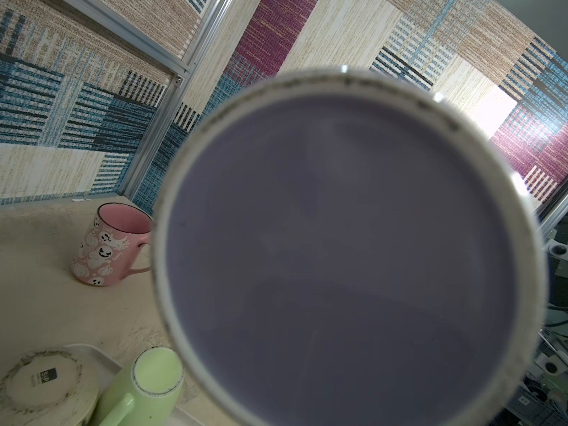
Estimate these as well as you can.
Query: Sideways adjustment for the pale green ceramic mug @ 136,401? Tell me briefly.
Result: About 17.5 cm to the left.
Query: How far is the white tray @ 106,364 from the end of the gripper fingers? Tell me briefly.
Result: Looks like 38.1 cm.
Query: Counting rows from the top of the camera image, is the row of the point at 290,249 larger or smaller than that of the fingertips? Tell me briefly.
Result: The row number is smaller for the point at 290,249.
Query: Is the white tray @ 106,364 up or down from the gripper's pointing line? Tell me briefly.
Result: Go down.
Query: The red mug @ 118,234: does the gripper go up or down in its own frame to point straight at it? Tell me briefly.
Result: Move the gripper down.
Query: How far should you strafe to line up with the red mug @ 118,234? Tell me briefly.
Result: Probably 30.8 cm to the left.
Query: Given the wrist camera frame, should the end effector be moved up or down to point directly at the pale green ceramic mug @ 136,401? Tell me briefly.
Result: Needs to go down.
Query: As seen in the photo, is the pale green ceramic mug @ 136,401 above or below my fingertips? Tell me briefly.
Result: In the photo, the pale green ceramic mug @ 136,401 is below the fingertips.
